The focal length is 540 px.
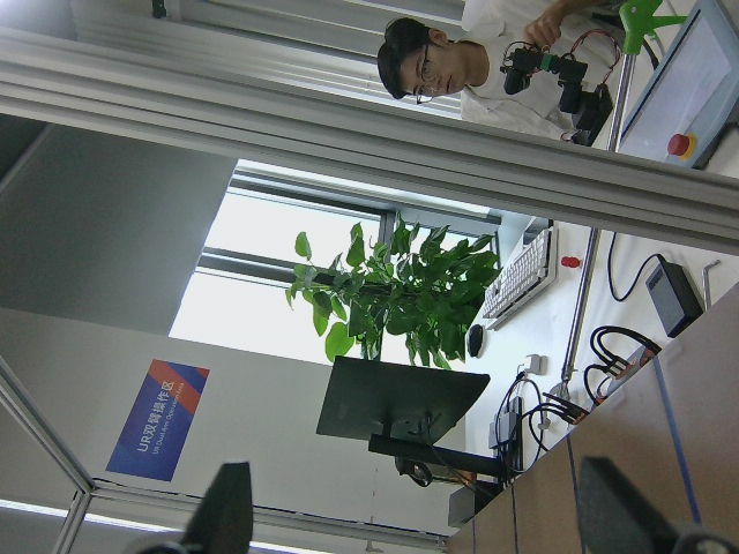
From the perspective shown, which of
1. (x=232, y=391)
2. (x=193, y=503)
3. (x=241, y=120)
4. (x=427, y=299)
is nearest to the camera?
(x=241, y=120)

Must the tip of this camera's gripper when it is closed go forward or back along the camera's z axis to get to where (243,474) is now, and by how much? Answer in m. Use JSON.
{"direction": "back", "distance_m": 0.024}

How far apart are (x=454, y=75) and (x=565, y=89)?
40.9cm

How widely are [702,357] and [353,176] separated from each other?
42.3 centimetres

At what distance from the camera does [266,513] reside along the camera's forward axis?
1335 millimetres

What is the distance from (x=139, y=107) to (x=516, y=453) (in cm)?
106.2

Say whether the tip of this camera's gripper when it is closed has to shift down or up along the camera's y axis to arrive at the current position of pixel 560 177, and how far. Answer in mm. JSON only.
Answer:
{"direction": "up", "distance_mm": 138}

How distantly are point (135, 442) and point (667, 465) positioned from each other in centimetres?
248.7

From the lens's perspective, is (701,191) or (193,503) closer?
(701,191)

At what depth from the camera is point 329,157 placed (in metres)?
0.433

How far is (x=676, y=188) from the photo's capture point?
1.403ft

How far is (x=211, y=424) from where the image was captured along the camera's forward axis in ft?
8.693

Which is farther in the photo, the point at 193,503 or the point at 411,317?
the point at 411,317

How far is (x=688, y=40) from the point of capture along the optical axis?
782 mm

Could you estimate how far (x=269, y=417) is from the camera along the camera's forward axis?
271.7cm

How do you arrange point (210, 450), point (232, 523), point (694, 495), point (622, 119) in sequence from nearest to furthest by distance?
point (232, 523) → point (694, 495) → point (622, 119) → point (210, 450)

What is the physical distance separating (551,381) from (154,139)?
0.934m

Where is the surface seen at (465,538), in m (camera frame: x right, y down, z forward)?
(0.216, 0.600, 1.231)

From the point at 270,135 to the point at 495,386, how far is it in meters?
1.194

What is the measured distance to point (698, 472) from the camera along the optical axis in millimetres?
549

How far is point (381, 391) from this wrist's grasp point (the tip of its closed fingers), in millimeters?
1011

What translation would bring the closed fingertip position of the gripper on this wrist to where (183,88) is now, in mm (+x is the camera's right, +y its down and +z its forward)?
(-153, -199, 242)

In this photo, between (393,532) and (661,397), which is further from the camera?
(393,532)

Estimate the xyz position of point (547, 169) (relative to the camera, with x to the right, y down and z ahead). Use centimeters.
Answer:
(13.8, -8.5, 42.2)

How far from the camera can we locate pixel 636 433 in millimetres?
661

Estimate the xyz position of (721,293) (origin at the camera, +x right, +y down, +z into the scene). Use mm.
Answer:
(437, 21, 669)

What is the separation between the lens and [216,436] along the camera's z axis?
2.612 m
